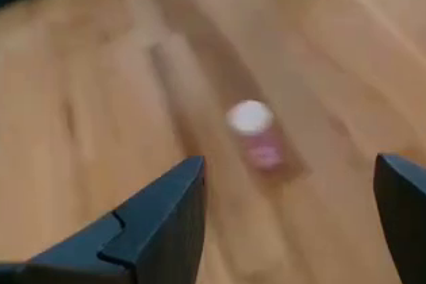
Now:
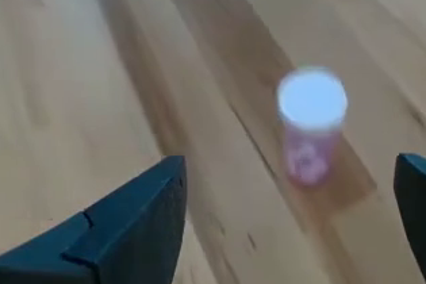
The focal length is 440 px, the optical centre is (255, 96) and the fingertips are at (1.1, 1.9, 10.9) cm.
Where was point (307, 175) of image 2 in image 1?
[266, 163]
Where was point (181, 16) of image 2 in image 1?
[202, 72]
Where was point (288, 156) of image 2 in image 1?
[252, 152]
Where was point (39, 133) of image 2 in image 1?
[118, 152]
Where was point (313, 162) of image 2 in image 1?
[270, 156]
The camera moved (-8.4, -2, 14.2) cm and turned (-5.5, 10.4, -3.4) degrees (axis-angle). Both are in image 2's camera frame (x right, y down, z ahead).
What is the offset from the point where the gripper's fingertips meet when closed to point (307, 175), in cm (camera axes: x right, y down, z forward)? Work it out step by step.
In image 1: (266, 163)
Lens distortion: small
Without the rotation = (266, 163) rotated by (5.5, -10.4, 3.4) degrees = (183, 119)
Parallax in x = 183 - 307 = -124 px
Pixels from centre = 183 - 255 = -72 px
Depth = (focal length * move right - pixels from centre * move ahead) / parallax = (440 * (-8.4) - (-72) * 14.2) / (-124) = (-3696 - (-1022.4)) / (-124) = -2673.6 / (-124) = 21.6 cm
Right of the camera = (x - centre x) * depth / focal length = (307 - 255) * 21.6 / 440 = 2.6 cm
Down from the camera = (y - centre y) * depth / focal length = (175 - 96) * 21.6 / 440 = 3.9 cm
From the fingertips = (right, down, depth) - fingertips = (2.6, 3.9, 21.6) - (1.1, 1.9, 10.9) = (1.5, 2.0, 10.7) cm
Between the fingers? no
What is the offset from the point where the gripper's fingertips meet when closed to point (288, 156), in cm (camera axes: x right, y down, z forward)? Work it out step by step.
In image 1: (252, 152)
Lens distortion: small
Without the rotation = (252, 152) rotated by (5.5, -10.4, 3.4) degrees = (169, 107)
Parallax in x = 169 - 288 = -119 px
Pixels from centre = 169 - 255 = -86 px
Depth = (focal length * move right - pixels from centre * move ahead) / parallax = (440 * (-8.4) - (-86) * 14.2) / (-119) = (-3696 - (-1221.2)) / (-119) = -2474.8 / (-119) = 20.8 cm
Right of the camera = (x - centre x) * depth / focal length = (288 - 255) * 20.8 / 440 = 1.6 cm
Down from the camera = (y - centre y) * depth / focal length = (156 - 96) * 20.8 / 440 = 2.8 cm
From the fingertips = (right, down, depth) - fingertips = (1.6, 2.8, 20.8) - (1.1, 1.9, 10.9) = (0.5, 0.9, 9.9) cm
Between the fingers? no
